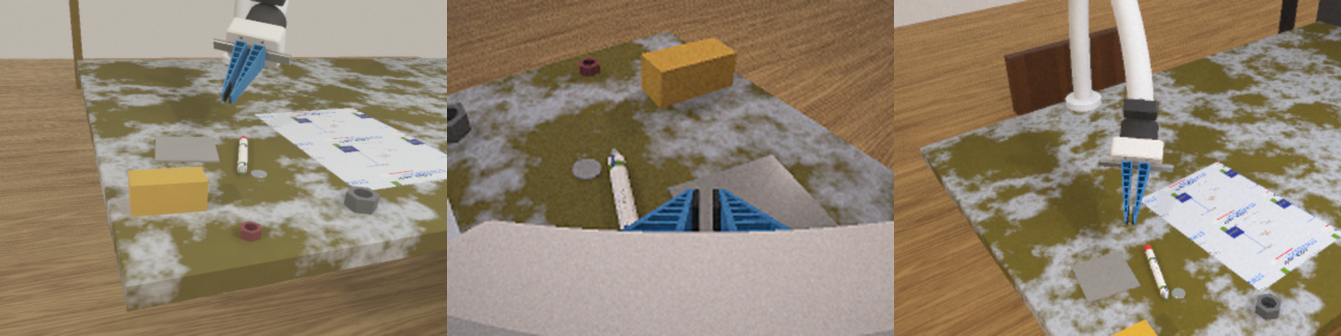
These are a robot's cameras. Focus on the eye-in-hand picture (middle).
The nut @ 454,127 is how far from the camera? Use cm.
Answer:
Roughly 28.1 centimetres.
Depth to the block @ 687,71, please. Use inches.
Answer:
Roughly 12.8 inches.
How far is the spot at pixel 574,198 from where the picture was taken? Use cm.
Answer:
The depth is 25.9 centimetres.
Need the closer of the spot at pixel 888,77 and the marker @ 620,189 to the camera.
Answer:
The marker @ 620,189 is the nearer one.
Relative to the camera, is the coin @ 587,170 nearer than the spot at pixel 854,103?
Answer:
Yep.
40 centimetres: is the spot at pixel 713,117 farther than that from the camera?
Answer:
Nope.
